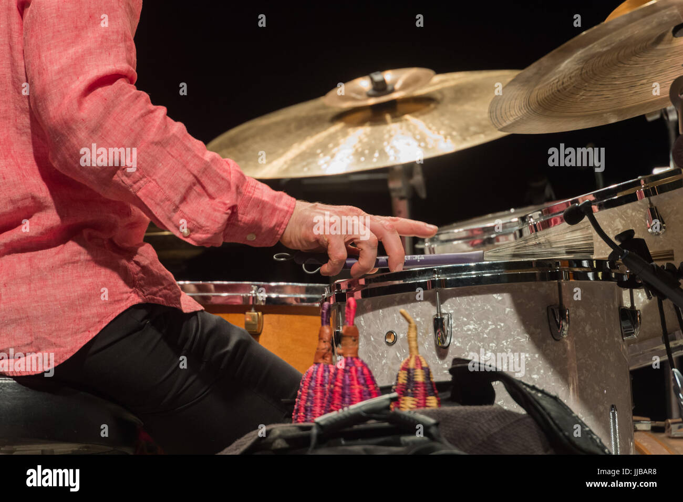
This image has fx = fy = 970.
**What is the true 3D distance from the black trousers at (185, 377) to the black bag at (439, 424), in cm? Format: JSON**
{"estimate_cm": 32.5}

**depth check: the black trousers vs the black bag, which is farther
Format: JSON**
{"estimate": "black trousers"}

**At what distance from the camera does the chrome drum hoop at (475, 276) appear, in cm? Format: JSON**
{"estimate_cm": 123.0}

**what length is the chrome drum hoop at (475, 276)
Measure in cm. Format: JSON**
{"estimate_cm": 38.4}

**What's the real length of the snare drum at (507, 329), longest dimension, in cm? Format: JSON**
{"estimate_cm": 38.7}

